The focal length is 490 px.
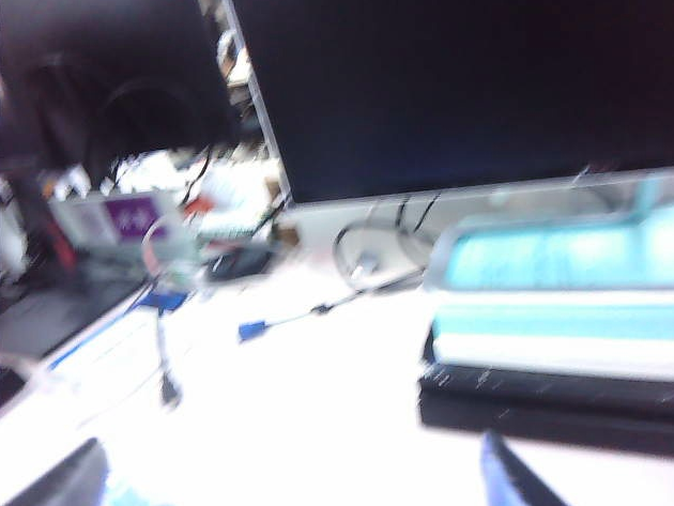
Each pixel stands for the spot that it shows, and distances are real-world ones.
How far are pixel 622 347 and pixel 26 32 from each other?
0.935 metres

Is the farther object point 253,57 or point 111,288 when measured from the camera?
point 111,288

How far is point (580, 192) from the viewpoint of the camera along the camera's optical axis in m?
0.494

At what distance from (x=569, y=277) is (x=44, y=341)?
0.709 meters

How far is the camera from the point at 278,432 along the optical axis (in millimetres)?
459

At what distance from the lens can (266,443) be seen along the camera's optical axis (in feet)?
1.482

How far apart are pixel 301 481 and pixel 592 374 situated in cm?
24.5

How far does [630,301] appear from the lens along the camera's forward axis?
0.351 m

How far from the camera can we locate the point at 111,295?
0.809 meters

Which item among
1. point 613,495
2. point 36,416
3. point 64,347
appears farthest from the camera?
point 64,347

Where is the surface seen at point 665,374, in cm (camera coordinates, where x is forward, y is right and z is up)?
(34.6, 23.5, -8.7)

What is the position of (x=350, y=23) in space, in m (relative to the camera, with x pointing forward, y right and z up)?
(0.366, 0.010, 0.172)

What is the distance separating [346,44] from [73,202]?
0.646m

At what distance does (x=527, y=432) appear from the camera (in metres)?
0.380

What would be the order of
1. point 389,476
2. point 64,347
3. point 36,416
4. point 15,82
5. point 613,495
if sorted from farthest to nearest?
point 15,82
point 64,347
point 36,416
point 389,476
point 613,495

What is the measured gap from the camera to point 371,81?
384mm

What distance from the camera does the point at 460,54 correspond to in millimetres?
355

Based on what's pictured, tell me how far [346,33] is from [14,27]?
703mm

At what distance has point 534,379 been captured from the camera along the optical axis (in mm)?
379

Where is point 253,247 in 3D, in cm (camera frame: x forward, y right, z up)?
(77.7, -13.4, 0.9)

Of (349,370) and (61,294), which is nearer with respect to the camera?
(349,370)

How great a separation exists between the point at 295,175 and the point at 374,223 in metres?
0.220
